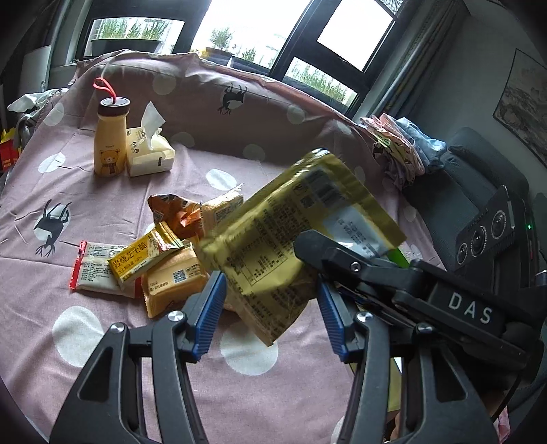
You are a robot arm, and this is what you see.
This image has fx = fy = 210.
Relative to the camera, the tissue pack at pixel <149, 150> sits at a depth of 31 centimetres.
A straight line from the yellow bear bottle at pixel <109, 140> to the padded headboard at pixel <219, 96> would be 33 centimetres long.
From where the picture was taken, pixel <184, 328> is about 7 centimetres away.
